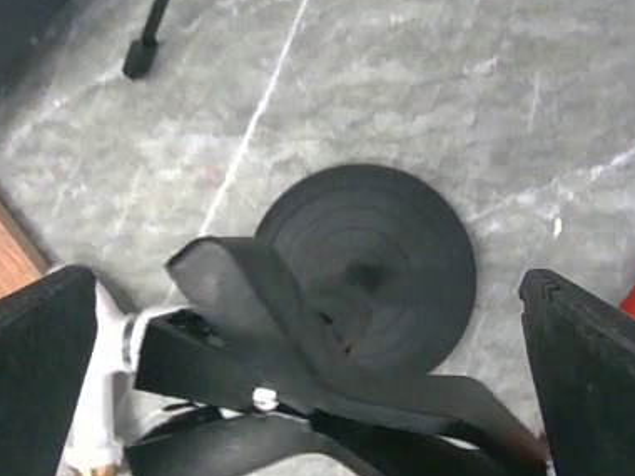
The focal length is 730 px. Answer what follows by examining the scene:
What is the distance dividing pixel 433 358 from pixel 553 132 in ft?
0.398

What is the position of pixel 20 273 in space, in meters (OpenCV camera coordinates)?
(-0.147, 0.017, 0.364)

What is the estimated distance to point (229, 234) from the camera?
364 mm

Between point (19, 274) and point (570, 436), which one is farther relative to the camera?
point (19, 274)

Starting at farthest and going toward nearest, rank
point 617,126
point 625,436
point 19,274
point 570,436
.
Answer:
point 19,274 → point 617,126 → point 570,436 → point 625,436

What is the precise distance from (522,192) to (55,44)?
0.813ft

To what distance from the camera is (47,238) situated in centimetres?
37.6

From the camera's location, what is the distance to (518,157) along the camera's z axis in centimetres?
34.4

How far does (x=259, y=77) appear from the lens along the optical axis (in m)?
0.359

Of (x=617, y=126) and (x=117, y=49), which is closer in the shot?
(x=617, y=126)

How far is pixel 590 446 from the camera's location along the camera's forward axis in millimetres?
109

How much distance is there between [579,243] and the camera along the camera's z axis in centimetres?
34.3

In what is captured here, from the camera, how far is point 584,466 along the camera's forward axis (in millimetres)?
112

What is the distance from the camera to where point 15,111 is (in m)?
0.376

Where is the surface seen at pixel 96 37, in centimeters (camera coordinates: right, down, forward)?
(-11.4, -10.3, 36.9)

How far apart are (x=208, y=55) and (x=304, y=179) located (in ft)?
0.268

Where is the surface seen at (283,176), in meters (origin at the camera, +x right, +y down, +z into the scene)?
(-0.017, -0.031, 0.360)

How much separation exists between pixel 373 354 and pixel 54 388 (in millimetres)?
226

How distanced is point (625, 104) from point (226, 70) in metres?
0.195

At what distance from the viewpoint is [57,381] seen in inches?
5.17

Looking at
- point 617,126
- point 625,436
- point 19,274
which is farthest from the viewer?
point 19,274

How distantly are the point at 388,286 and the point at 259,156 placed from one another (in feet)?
0.298

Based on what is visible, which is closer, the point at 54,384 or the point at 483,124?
the point at 54,384
